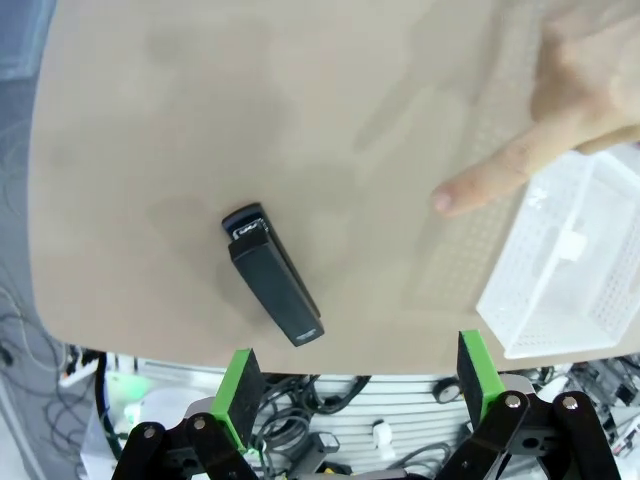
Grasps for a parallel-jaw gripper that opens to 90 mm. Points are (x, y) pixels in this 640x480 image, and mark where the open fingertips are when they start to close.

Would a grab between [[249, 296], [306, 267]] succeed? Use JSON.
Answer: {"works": true}

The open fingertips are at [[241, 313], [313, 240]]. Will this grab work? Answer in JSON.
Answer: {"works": true}

